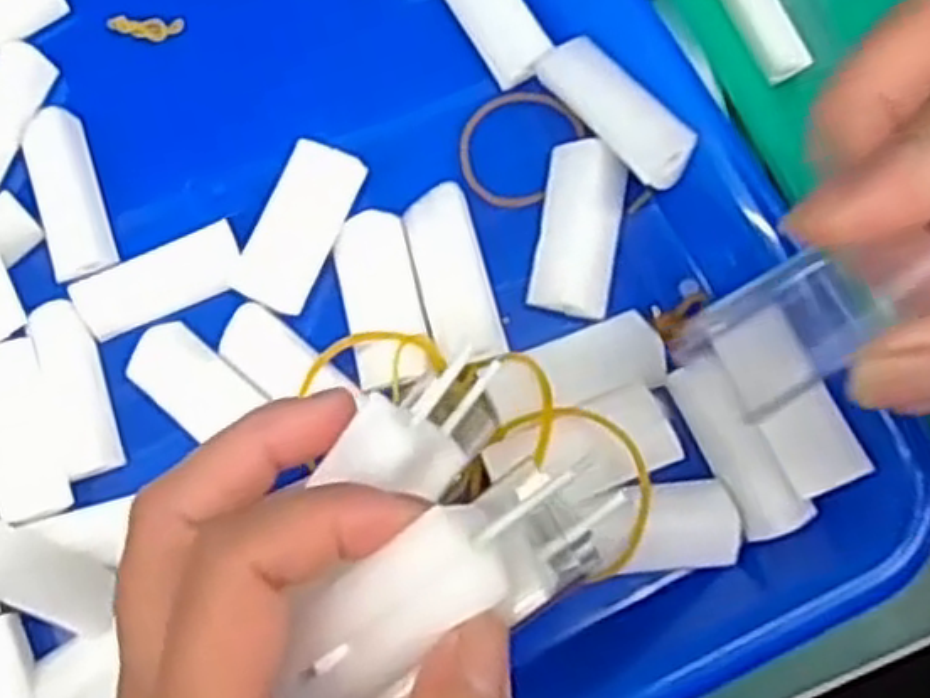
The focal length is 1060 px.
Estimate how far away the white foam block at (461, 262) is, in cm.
27.9
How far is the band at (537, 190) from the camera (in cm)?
29.5
